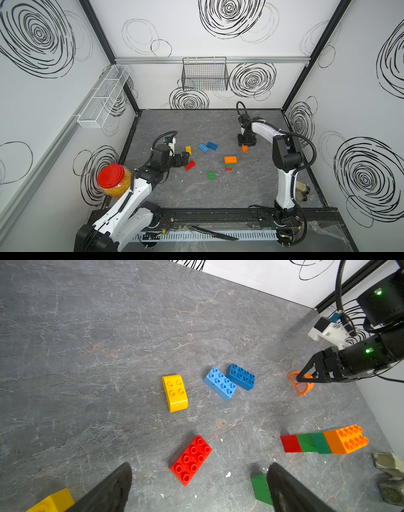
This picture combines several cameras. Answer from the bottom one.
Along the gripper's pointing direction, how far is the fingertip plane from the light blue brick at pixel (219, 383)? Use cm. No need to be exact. Looks like 19 cm.
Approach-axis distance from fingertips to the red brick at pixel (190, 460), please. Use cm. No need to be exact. Estimated 8 cm.
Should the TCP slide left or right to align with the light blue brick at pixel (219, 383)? right
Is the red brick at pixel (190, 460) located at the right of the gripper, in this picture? No
